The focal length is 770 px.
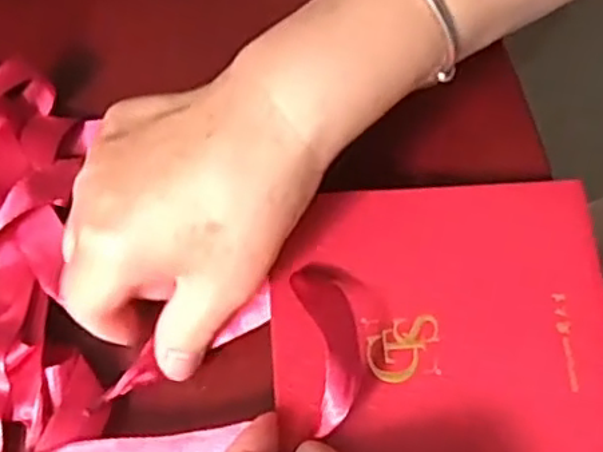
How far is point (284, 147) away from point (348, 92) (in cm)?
3.0

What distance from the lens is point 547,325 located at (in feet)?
0.996

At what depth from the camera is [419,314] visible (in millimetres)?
307

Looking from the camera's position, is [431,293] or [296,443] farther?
[431,293]

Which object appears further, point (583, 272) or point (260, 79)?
point (583, 272)

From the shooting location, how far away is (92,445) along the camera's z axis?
303 millimetres

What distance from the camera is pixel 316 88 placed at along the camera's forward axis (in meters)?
0.273

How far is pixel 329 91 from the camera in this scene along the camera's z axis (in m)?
0.273

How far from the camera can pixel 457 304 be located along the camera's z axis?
30.9 centimetres

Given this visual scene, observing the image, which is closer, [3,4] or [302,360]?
[302,360]

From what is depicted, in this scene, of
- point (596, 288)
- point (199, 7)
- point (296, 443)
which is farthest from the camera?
point (199, 7)

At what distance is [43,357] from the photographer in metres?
0.322

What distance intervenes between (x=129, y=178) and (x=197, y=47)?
0.154 meters

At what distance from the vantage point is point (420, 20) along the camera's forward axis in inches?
10.92

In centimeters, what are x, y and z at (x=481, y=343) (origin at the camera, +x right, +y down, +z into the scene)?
(7.3, 4.7, 30.2)

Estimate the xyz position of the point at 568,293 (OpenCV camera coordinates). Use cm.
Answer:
(11.0, 2.8, 30.9)

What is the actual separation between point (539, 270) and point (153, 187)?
15.8cm

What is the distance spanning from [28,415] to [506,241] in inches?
8.31

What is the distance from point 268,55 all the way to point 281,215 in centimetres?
5.8

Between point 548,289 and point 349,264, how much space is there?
0.272 feet

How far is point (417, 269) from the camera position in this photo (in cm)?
31.5

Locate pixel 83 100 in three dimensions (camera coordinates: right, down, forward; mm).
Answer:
(-105, -60, 392)

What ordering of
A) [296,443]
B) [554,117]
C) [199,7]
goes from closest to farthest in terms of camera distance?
[296,443] < [199,7] < [554,117]
